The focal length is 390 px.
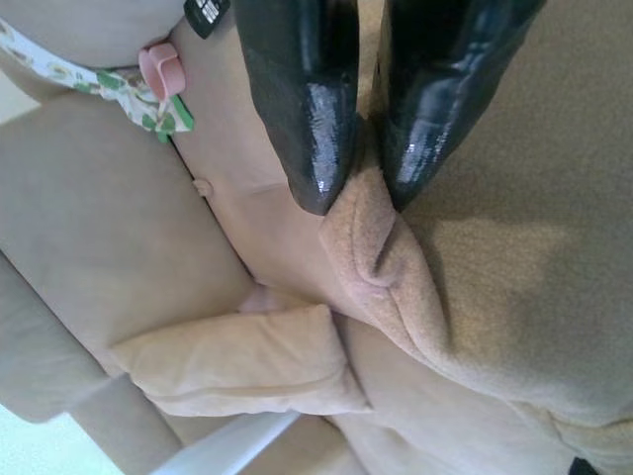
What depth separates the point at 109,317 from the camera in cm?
90.0

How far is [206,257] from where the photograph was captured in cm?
93.0

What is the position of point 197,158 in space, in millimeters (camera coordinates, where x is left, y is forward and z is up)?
(244, 789, 172)

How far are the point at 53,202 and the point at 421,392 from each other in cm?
80.9

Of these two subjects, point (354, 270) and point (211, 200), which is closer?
point (354, 270)

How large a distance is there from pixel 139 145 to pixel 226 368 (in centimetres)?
49.1

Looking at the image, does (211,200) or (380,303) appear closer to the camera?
(380,303)

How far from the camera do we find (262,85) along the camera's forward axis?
0.061 meters

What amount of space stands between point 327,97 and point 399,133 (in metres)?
0.015

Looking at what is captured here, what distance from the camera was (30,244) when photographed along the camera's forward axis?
2.724 ft

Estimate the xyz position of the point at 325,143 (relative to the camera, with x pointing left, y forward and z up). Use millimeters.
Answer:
(-1, 65, 17)

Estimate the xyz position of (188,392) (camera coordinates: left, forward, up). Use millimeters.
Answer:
(286, 861, -316)

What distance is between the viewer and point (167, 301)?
924 mm

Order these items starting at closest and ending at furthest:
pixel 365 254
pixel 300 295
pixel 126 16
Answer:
1. pixel 365 254
2. pixel 126 16
3. pixel 300 295

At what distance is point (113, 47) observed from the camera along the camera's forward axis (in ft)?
1.803

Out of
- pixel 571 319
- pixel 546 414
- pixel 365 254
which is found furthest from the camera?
pixel 546 414

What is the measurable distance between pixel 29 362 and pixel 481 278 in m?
1.057

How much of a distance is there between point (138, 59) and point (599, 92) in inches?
25.96

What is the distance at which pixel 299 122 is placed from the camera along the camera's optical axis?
62mm

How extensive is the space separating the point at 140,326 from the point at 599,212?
3.191ft

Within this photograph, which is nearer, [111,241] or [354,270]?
[354,270]

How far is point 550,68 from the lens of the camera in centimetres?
10.7

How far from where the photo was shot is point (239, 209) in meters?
0.779
